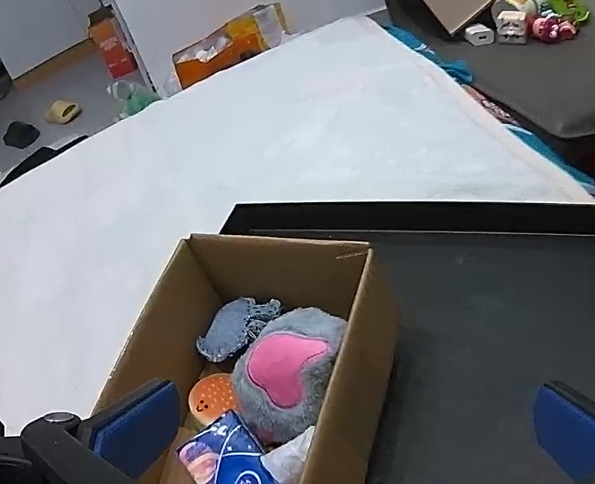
i need the depth for the spot at pixel (353,186)
Measure in cm. Just the number.

57.3

How far away does the spot at pixel (490,249) sit from the point where this was shot, in cm? Just the number.

45.3

I'd like the distance from the camera to the spot at pixel (469,404). Measure in cm. Just the number.

36.6

Q: distance between the spot at pixel (353,186) and the spot at pixel (219,450), in cm? Just the number.

31.8

If I'm looking through this camera, how far away is the spot at pixel (272,15), in cm? Just the number.

166.4

